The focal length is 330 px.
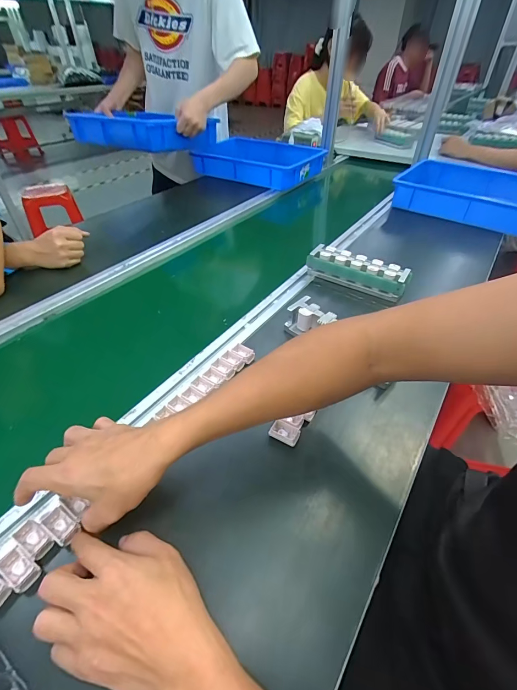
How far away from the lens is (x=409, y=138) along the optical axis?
142.3 centimetres

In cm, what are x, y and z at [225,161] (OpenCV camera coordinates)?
(-11.4, -64.0, 115.5)

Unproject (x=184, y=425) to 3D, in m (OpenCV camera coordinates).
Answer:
(-0.065, 0.071, 0.292)

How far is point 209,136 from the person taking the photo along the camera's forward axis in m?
1.091

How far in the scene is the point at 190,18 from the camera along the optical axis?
1002 mm

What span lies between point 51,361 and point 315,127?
4.359ft

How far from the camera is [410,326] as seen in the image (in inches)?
10.99

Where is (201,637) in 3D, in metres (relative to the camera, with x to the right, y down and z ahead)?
(-0.041, 0.211, 0.239)

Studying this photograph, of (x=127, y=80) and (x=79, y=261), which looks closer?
(x=79, y=261)

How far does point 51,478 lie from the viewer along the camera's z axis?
0.293 metres

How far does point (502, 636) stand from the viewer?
263 millimetres

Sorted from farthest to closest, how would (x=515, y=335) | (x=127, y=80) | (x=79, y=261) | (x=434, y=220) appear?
(x=127, y=80), (x=434, y=220), (x=79, y=261), (x=515, y=335)

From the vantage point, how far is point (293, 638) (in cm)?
27.8

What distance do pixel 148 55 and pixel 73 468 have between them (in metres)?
1.408

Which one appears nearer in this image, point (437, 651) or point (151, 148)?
point (437, 651)

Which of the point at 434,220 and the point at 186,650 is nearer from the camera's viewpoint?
the point at 186,650

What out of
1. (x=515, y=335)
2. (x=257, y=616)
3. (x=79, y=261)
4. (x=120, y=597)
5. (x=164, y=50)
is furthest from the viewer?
(x=164, y=50)

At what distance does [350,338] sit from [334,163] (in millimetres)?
1282

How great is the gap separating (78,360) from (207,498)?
0.875m

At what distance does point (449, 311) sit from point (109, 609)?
1.135 feet

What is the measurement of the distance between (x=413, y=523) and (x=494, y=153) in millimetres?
1464

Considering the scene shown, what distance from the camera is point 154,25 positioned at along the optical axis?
106.9 cm

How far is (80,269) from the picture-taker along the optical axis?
2.507 feet
